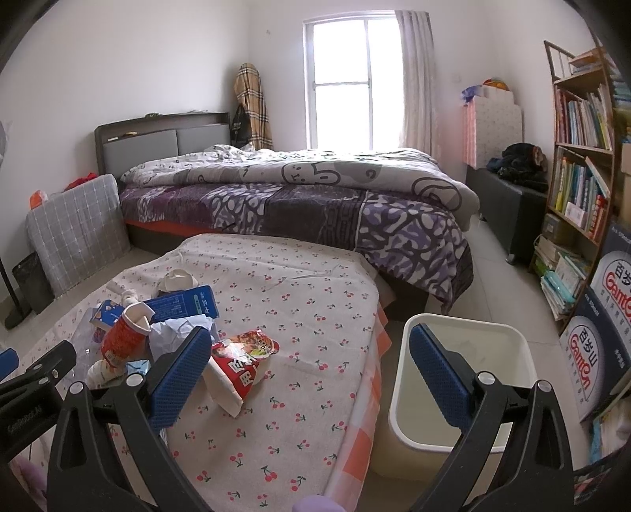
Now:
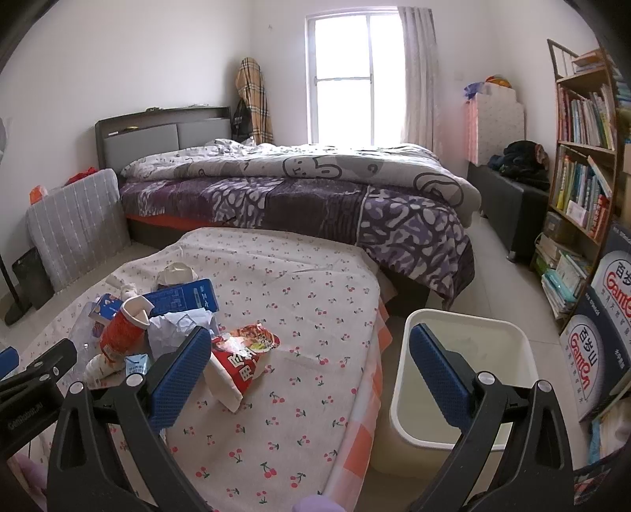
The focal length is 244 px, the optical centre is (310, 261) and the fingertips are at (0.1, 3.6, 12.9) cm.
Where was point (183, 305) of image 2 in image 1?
[183, 311]
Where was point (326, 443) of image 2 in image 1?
[326, 447]
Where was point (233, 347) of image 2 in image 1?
[233, 352]
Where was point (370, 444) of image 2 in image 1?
[369, 447]
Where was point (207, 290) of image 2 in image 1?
[207, 297]
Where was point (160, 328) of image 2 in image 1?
[161, 334]
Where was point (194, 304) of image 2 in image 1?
[194, 310]
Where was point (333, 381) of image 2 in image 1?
[332, 385]
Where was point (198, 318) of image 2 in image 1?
[199, 324]
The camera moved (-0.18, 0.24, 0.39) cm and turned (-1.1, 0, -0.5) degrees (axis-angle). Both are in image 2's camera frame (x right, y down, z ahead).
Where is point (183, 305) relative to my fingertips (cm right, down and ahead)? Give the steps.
In image 1: (183, 311)
Lens distortion: too large to triangulate
Estimated depth ≈ 31.4 cm
Right of the camera ≈ -18.4 cm
Down from the camera ≈ 6.4 cm
From the fingertips = (right, down, depth) - fingertips = (-18.4, 6.4, 31.4) - (0.1, 3.6, 12.9) = (-18.5, 2.8, 18.5) cm
Between the fingers? no
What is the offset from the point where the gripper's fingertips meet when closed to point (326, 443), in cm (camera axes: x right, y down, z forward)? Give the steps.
In image 1: (326, 447)
Lens distortion: too large to triangulate
Estimated depth ≈ 18.6 cm
Right of the camera ≈ 1.6 cm
Down from the camera ≈ 17.6 cm
From the fingertips = (right, down, depth) - fingertips = (1.6, 17.6, 18.6) - (0.1, 3.6, 12.9) = (1.5, 14.0, 5.7) cm
Between the fingers? no
